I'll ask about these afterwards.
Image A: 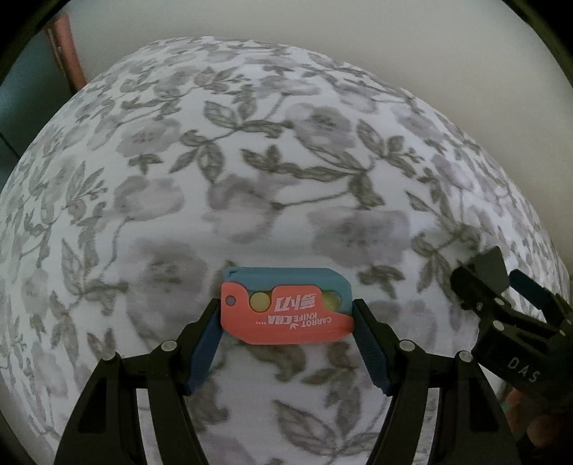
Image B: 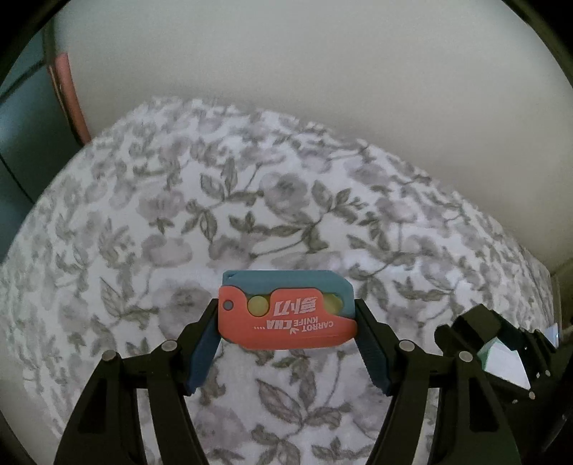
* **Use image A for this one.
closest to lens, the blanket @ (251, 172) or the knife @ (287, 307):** knife
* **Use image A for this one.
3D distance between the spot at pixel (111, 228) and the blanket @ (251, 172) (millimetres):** 118
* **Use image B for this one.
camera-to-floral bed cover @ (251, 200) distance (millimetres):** 271
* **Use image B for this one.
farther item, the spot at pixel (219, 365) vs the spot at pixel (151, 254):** spot at pixel (151, 254)
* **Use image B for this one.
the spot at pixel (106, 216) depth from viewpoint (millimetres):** 242
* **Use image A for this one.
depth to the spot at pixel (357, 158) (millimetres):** 173
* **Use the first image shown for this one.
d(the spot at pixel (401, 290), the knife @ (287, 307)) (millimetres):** 86
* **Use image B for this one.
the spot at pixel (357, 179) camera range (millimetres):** 308
